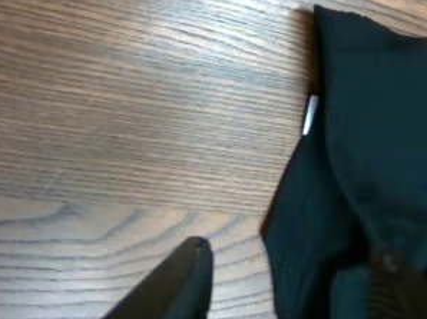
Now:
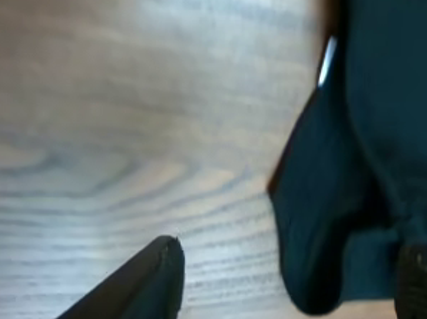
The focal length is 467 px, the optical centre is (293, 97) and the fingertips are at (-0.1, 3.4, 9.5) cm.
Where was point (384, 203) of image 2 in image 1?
[367, 243]
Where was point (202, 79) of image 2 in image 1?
[198, 133]
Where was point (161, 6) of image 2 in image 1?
[160, 72]
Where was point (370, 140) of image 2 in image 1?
[351, 185]
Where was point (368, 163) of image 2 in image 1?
[350, 205]
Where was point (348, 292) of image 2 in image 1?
out of view
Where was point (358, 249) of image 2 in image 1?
[345, 287]
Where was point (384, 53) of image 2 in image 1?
[360, 106]
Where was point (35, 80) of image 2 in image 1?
[51, 139]
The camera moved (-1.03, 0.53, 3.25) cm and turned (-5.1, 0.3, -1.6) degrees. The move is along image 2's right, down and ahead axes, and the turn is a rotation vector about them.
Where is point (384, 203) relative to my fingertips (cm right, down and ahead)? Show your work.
Same point in image 1: (367, 243)
Lens distortion: small
Without the rotation = (367, 243) rotated by (5.1, -0.3, 1.6) degrees = (359, 200)
Parallax in x = 359 − 384 = -25 px
Pixels from centre = 359 − 293 = 66 px
Depth = (focal length × move right − pixels from centre × move ahead) / parallax = (467 × (-1.03) − 66 × 3.25) / (-25) = (-481.01 − 214.5) / (-25) = -695.51 / (-25) = 27.8 cm
Right of the camera = (x − centre x) × depth / focal length = (384 − 293) × 27.8 / 467 = 5.4 cm
Down from the camera = (y − centre y) × depth / focal length = (203 − 97) × 27.8 / 467 = 6.3 cm
From the fingertips = (right, down, depth) − fingertips = (5.4, 6.3, 27.8) − (-0.1, 3.4, 9.5) = (5.5, 2.9, 18.3) cm
If I closed now, would that point be between the fingertips? no
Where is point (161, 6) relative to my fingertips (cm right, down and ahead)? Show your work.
Same point in image 1: (160, 72)
Lens distortion: small
Without the rotation = (160, 72) rotated by (5.1, -0.3, 1.6) degrees = (157, 26)
Parallax in y = 26 − 6 = 20 px
Pixels from centre = 26 − 97 = -71 px
Depth = (focal length × move down − pixels from centre × move ahead) / parallax = (467 × 0.53 − (-71) × 3.25) / 20 = (247.51 − (-230.75)) / 20 = 478.26 / 20 = 23.9 cm
Right of the camera = (x − centre x) × depth / focal length = (161 − 293) × 23.9 / 467 = -6.8 cm
Down from the camera = (y − centre y) × depth / focal length = (6 − 97) × 23.9 / 467 = -4.7 cm
From the fingertips = (right, down, depth) − fingertips = (-6.8, -4.7, 23.9) − (-0.1, 3.4, 9.5) = (-6.7, -8.1, 14.4) cm
If I closed now, would that point be between the fingertips? no
